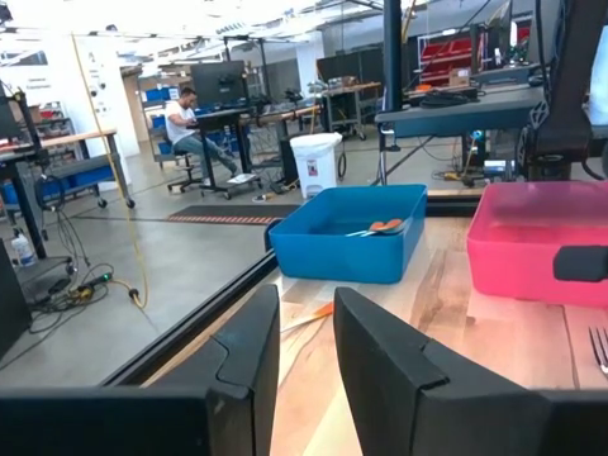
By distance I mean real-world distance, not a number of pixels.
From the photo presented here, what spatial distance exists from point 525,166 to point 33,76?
19.222ft

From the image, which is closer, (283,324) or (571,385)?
(571,385)

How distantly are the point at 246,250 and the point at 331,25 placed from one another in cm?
366.8

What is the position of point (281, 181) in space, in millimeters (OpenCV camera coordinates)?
(-279, -554, 4943)

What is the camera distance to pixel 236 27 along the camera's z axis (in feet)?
17.27

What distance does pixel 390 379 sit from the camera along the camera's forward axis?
0.07 metres

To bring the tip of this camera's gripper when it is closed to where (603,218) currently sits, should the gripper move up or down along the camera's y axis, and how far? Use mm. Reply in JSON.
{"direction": "up", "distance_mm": 33}

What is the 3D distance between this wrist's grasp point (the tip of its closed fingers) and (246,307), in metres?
0.02

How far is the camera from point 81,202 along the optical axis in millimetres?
5178

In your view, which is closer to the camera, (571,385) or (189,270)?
(571,385)

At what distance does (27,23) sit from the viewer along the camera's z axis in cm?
459.3

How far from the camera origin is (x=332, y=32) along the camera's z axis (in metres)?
5.41

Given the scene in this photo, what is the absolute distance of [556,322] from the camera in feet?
1.36

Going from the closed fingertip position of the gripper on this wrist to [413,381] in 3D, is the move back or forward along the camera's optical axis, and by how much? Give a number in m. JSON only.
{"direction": "back", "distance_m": 0.049}

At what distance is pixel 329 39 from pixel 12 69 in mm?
3969

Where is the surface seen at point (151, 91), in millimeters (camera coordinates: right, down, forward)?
(-2090, -1860, 5444)

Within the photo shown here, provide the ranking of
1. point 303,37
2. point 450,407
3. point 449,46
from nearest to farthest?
1. point 450,407
2. point 449,46
3. point 303,37

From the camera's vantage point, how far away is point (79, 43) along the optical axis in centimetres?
491.9

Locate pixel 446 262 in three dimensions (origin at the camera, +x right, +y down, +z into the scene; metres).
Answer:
(0.191, 0.047, 0.571)

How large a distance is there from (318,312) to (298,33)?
18.179 ft

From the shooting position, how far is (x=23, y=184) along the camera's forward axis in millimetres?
2935

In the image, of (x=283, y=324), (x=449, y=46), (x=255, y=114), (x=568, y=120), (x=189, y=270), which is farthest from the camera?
(x=255, y=114)

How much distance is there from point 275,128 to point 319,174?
1799 millimetres

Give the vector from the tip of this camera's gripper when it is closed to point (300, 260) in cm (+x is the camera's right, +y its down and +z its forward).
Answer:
(-0.7, 2.4, 45.4)

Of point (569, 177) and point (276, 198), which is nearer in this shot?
point (569, 177)

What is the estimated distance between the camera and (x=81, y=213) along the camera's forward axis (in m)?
4.89

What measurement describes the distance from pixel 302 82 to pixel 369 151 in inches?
52.60
